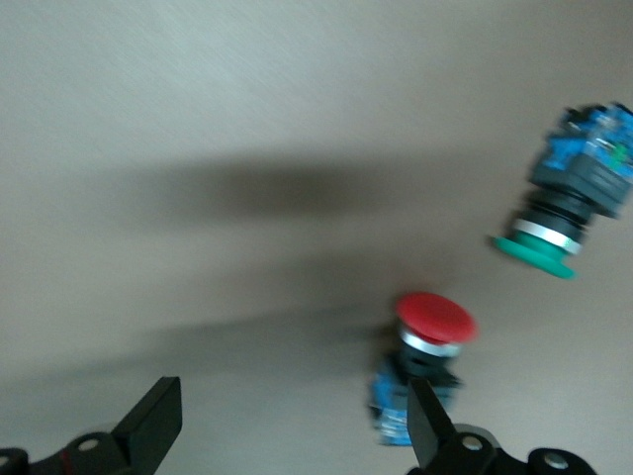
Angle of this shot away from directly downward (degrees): 19°
